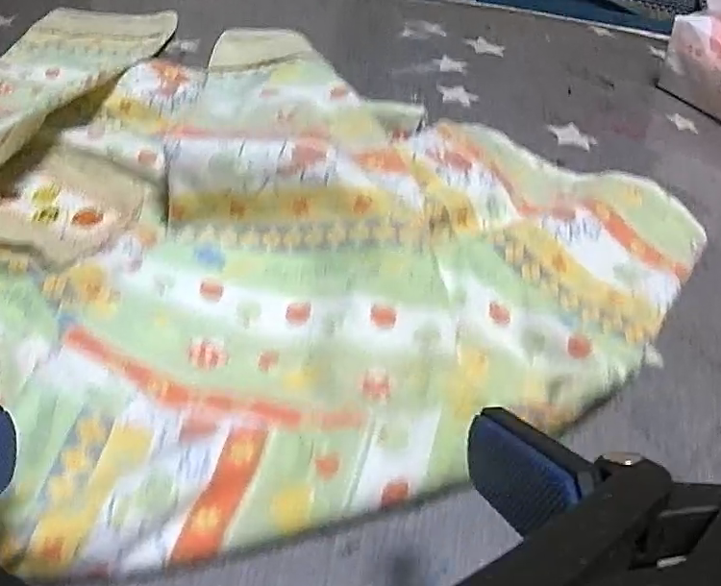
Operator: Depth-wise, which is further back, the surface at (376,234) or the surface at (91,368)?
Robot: surface at (376,234)
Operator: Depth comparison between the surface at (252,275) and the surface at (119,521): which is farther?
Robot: surface at (252,275)
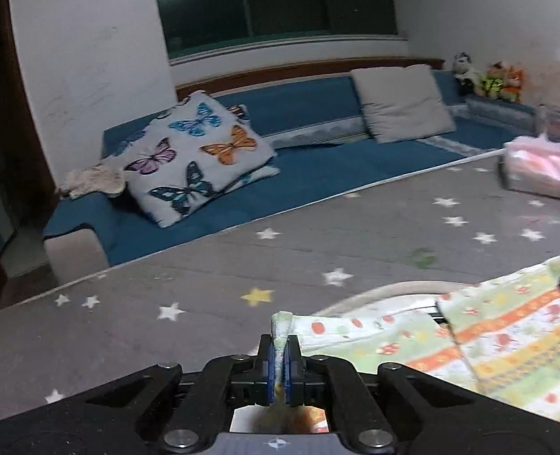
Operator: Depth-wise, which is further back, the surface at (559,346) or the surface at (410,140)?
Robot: surface at (410,140)
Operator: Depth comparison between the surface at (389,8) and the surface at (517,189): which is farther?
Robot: surface at (389,8)
